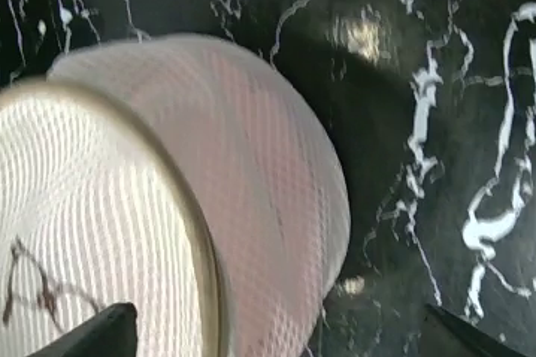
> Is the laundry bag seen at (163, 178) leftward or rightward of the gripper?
Left.
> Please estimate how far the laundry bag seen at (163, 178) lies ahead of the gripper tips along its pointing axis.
Approx. 5.4 centimetres.
